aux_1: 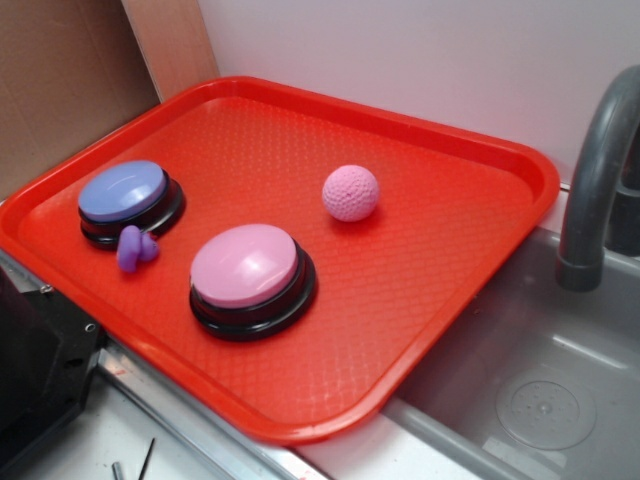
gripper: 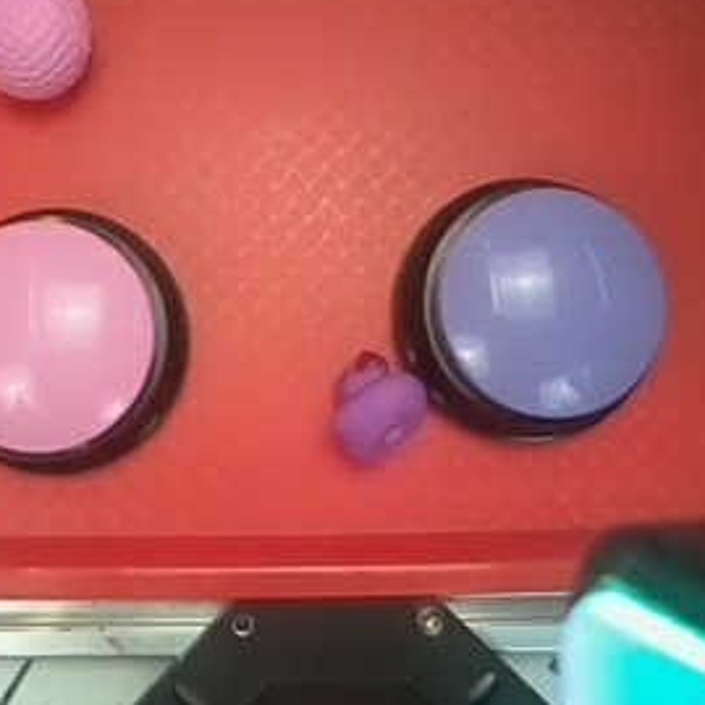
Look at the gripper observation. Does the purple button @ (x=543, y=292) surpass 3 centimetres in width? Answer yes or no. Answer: yes
